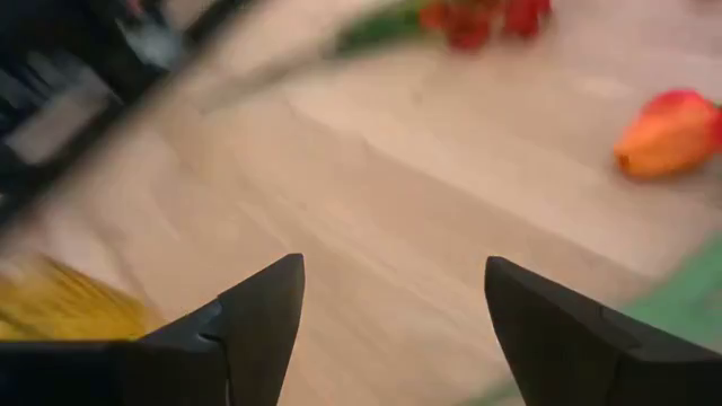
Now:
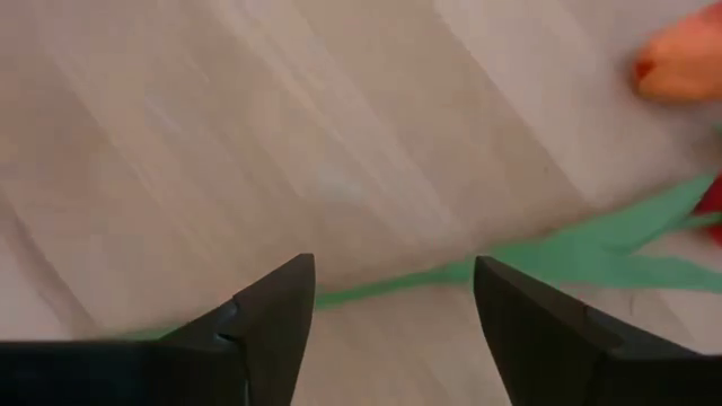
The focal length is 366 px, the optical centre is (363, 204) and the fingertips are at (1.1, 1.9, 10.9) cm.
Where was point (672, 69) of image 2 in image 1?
[640, 152]
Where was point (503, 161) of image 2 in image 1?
[548, 265]
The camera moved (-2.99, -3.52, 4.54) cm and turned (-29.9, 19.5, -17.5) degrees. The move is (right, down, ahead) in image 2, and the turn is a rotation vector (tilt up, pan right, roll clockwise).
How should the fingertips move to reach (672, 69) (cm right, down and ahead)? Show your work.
Same point in image 1: (640, 152)
Lens distortion: small
Without the rotation = (640, 152) rotated by (29.9, -19.5, 17.5) degrees = (536, 29)
Shift in x = 536 - 672 = -136 px
Pixels from centre = 536 - 363 = 173 px
Depth = (focal length * move right - pixels from centre * move ahead) / shift = (366 * (-2.99) - 173 * 4.54) / (-136) = (-1094.34 - 785.42) / (-136) = -1879.76 / (-136) = 13.8 cm
Right of the camera: about 11.8 cm
Down from the camera: about -5.2 cm
From the fingertips = (right, down, depth) - fingertips = (11.8, -5.2, 13.8) - (1.1, 1.9, 10.9) = (10.7, -7.1, 2.9) cm
Is that point where the fingertips would close? no
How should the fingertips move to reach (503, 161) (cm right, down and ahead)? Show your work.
Same point in image 1: (548, 265)
Lens distortion: small
Without the rotation = (548, 265) rotated by (29.9, -19.5, 17.5) degrees = (416, 105)
Shift in x = 416 - 503 = -87 px
Pixels from centre = 416 - 363 = 53 px
Depth = (focal length * move right - pixels from centre * move ahead) / shift = (366 * (-2.99) - 53 * 4.54) / (-87) = (-1094.34 - 240.62) / (-87) = -1334.96 / (-87) = 15.3 cm
Right of the camera = (x - centre x) * depth / focal length = (503 - 363) * 15.3 / 366 = 5.9 cm
Down from the camera = (y - centre y) * depth / focal length = (161 - 204) * 15.3 / 366 = -1.8 cm
From the fingertips = (right, down, depth) - fingertips = (5.9, -1.8, 15.3) - (1.1, 1.9, 10.9) = (4.8, -3.7, 4.4) cm
Is that point where the fingertips would close? no
